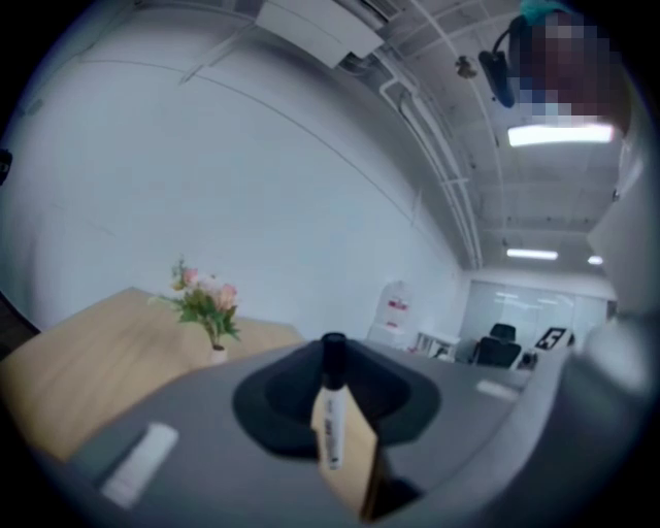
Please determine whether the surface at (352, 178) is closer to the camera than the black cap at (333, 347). no
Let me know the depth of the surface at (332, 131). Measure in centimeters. The surface at (332, 131) has a depth from the camera of 111.7 cm.
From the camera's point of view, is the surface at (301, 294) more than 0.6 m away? yes
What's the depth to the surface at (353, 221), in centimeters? The camera sees the surface at (353, 221) at a depth of 130.0 cm.
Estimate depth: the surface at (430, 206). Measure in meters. Along the camera's viewing axis, the surface at (430, 206) is 2.240 m out.
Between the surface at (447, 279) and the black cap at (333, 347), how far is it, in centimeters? The black cap at (333, 347) and the surface at (447, 279) sit about 380.0 cm from each other.
